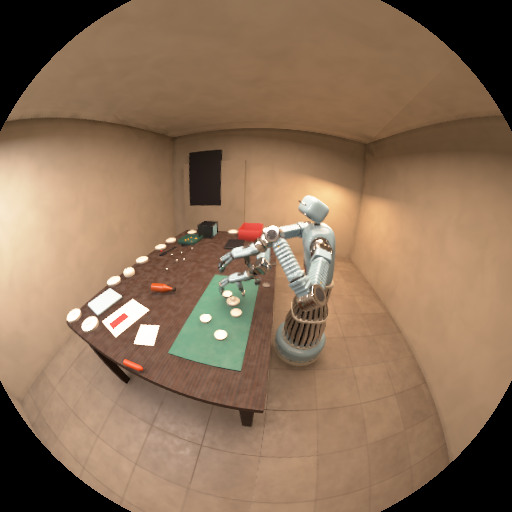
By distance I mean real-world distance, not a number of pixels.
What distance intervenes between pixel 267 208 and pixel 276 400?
3.115 metres

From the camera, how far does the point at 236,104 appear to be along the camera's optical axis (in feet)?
5.322

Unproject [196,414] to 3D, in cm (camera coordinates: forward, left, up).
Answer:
(83.3, 44.3, -118.1)

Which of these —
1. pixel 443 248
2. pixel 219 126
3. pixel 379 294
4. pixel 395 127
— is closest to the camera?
pixel 443 248

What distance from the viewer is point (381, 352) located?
4.236 ft

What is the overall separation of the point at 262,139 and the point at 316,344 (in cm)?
334.9

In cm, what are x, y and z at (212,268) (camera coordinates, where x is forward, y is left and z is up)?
(136.1, 35.4, -10.2)

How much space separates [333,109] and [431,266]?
7.213 ft

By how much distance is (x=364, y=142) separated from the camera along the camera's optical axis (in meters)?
2.391

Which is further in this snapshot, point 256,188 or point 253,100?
point 256,188

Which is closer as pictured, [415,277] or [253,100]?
[415,277]

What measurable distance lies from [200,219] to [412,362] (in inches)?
165.54

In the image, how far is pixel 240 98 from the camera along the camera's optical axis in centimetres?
145.0

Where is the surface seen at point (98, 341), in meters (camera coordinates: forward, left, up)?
(0.554, 0.840, -0.456)

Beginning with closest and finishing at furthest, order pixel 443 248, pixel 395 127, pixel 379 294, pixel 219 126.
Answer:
1. pixel 443 248
2. pixel 395 127
3. pixel 379 294
4. pixel 219 126

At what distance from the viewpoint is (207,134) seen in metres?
2.789

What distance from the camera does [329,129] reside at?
7.319 ft

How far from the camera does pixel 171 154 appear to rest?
117.51 inches

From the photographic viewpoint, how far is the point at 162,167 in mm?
2812

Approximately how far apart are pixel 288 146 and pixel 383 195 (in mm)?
1928

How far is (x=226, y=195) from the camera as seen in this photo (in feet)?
10.339

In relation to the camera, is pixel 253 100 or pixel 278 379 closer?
pixel 278 379

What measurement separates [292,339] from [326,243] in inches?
32.53
